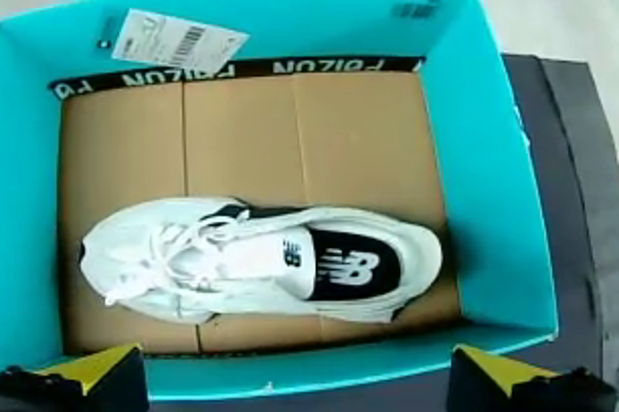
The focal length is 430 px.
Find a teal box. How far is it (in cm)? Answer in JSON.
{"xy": [47, 49], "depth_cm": 31.4}
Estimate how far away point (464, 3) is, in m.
0.319
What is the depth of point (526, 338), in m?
0.246
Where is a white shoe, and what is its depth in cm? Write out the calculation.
Position in the image: (185, 261)
Opposite edges: (261, 211), (261, 314)
Apparent size = 314 - 211 = 103 px
Actual size ≈ 7.6 cm
Distance = focal length · actual size / apparent size = 430 · 7.6 / 103 = 31.7 cm
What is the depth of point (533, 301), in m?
0.269
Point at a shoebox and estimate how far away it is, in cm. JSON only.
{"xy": [346, 93], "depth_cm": 43.2}
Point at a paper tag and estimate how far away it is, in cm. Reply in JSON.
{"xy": [154, 39], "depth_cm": 33.5}
